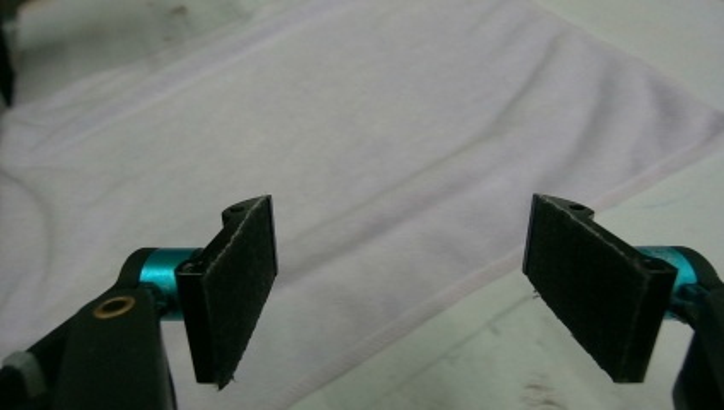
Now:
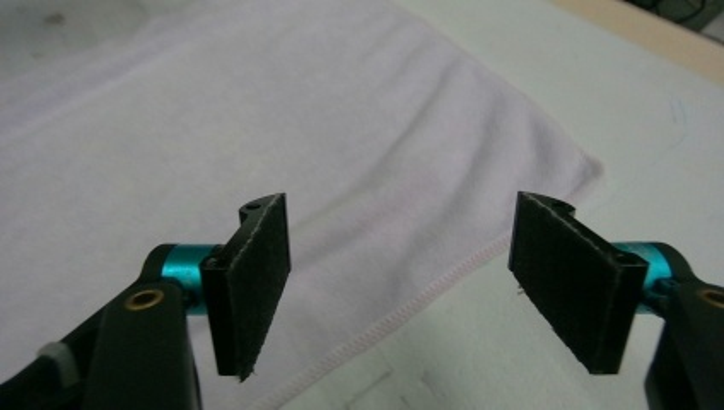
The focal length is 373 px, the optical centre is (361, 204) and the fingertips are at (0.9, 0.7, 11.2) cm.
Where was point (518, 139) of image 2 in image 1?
[637, 96]
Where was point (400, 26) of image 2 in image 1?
[503, 4]
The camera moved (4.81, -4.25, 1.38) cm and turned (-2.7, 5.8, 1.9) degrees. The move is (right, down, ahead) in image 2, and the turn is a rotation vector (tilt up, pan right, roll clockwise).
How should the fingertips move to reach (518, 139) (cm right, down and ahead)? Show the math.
Match in image 1: (637, 96)
Lens distortion: small
Corrected for the turn = (637, 96) rotated by (2.7, -5.8, -1.9) degrees = (582, 76)
Shift in x = 582 - 518 = 64 px
Pixels from centre = 582 - 361 = 221 px
Depth = (focal length * move right - pixels from centre * move ahead) / shift = (373 * 4.81 - 221 * 1.38) / 64 = (1794.13 - 304.98) / 64 = 1489.15 / 64 = 23.3 cm
Right of the camera = (x - centre x) * depth / focal length = (518 - 361) * 23.3 / 373 = 9.8 cm
Down from the camera = (y - centre y) * depth / focal length = (139 - 204) * 23.3 / 373 = -4.1 cm
Offset = (right, down, depth) - fingertips = (9.8, -4.1, 23.3) - (0.9, 0.7, 11.2) = (8.9, -4.8, 12.1) cm
Between the fingers? no
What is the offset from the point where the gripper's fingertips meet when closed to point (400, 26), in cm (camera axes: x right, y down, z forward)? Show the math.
Match in image 1: (503, 4)
Lens distortion: small
Corrected for the turn = (503, 4) rotated by (2.7, -5.8, -1.9) degrees = (458, -16)
Shift in x = 458 - 400 = 58 px
Pixels from centre = 458 - 361 = 97 px
Depth = (focal length * move right - pixels from centre * move ahead) / shift = (373 * 4.81 - 97 * 1.38) / 58 = (1794.13 - 133.86) / 58 = 1660.27 / 58 = 28.6 cm
Right of the camera: about 3.0 cm
Down from the camera: about -13.8 cm
Offset = (right, down, depth) - fingertips = (3.0, -13.8, 28.6) - (0.9, 0.7, 11.2) = (2.1, -14.5, 17.4) cm
Between the fingers? no
